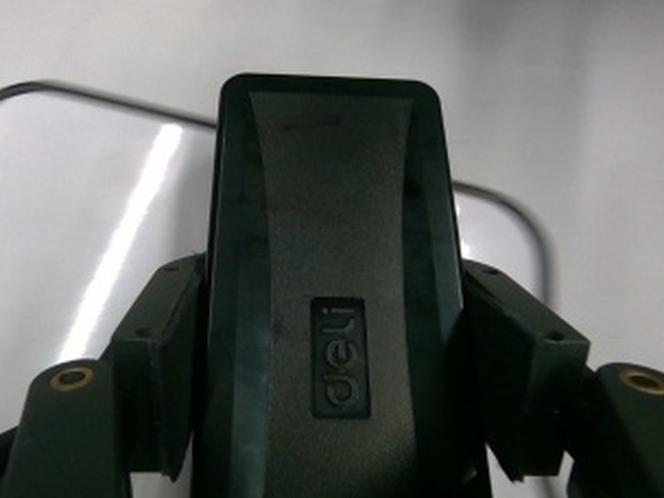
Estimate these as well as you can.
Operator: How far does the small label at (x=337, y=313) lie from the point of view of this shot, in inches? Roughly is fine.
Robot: 3 inches.
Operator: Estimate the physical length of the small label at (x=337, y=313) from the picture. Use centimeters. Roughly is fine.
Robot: 2 centimeters.
